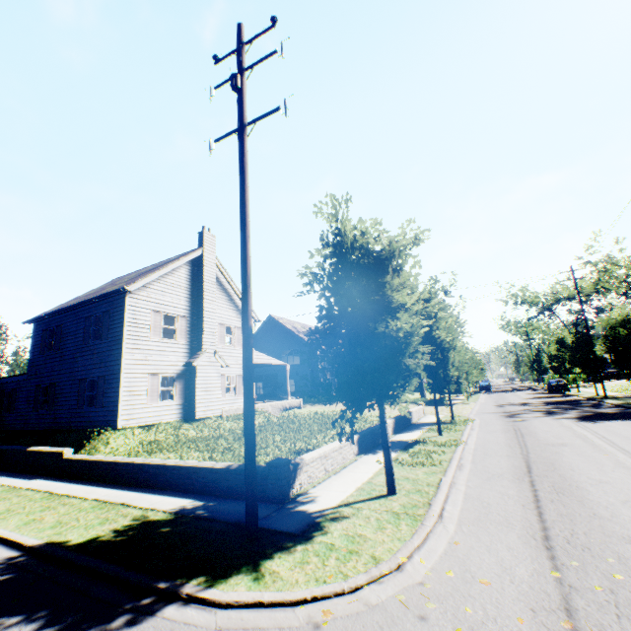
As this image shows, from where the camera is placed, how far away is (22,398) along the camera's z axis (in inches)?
793

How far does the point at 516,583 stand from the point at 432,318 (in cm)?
497

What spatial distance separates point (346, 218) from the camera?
8250 mm

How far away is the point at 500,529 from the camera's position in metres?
5.59

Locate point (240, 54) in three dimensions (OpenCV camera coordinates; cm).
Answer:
(-183, -634, 768)

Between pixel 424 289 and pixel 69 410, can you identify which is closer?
pixel 424 289

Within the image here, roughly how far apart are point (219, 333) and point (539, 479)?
18768 millimetres

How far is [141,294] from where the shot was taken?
17.2 metres

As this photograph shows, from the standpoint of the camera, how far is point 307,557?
16.2 ft

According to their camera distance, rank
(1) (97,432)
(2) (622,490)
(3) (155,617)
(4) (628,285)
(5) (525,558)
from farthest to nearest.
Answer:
1. (4) (628,285)
2. (1) (97,432)
3. (2) (622,490)
4. (5) (525,558)
5. (3) (155,617)

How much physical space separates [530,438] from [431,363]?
31.6ft

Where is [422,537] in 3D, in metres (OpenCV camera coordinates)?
(1.82, 3.78, 5.36)

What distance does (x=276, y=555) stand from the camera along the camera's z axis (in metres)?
5.06

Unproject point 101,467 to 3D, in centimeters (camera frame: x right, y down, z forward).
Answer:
(-751, 534, 1105)

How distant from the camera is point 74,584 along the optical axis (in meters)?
4.89

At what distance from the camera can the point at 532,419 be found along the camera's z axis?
1838 centimetres

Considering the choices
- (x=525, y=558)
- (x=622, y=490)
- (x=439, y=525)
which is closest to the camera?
(x=525, y=558)

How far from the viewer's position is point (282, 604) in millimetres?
3965

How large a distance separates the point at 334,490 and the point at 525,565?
4.47m

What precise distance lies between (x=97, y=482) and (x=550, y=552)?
12630 millimetres

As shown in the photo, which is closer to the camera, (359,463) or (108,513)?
(108,513)

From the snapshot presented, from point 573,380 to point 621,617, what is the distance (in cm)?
7271

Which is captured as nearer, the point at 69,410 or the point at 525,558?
the point at 525,558
